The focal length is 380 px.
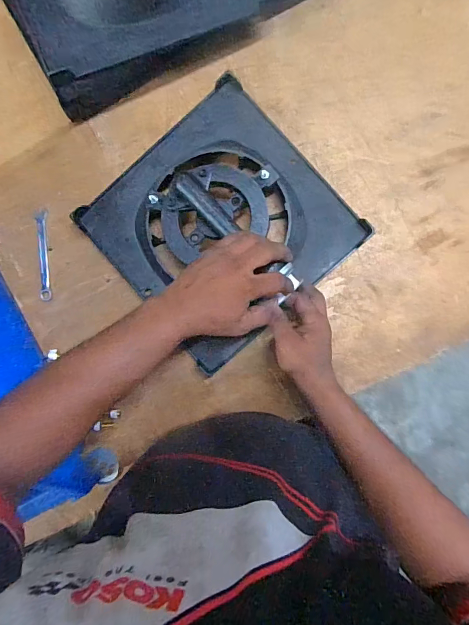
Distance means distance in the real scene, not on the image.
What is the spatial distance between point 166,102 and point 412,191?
37.3cm

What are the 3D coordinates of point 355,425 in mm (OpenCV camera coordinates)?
(133, 125, 420)

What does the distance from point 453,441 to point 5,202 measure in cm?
149.1

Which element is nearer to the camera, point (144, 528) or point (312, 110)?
point (144, 528)

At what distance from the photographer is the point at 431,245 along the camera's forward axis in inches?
20.83

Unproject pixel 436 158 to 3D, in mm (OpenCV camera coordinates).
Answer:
(278, -213, 524)

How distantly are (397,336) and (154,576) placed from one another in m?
0.439

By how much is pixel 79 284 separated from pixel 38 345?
10.8cm

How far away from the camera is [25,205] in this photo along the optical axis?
57.4 cm

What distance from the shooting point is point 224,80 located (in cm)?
51.7

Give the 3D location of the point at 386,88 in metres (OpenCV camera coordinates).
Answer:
(0.210, -0.311, 0.529)

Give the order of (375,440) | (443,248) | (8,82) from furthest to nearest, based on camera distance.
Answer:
(8,82)
(443,248)
(375,440)

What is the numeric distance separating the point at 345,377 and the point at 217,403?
188 mm

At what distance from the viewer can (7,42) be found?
1.890ft

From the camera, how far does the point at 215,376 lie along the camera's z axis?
556mm

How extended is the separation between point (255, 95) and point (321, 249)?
24.2 centimetres

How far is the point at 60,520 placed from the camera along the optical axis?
22.45 inches

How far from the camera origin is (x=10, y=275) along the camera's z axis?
56.9cm

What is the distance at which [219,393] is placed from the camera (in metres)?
0.554

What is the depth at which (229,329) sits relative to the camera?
40.7 centimetres

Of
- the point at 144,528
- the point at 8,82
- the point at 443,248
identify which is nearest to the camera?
the point at 144,528

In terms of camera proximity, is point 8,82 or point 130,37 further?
point 8,82

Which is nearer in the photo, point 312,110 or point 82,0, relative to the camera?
point 82,0
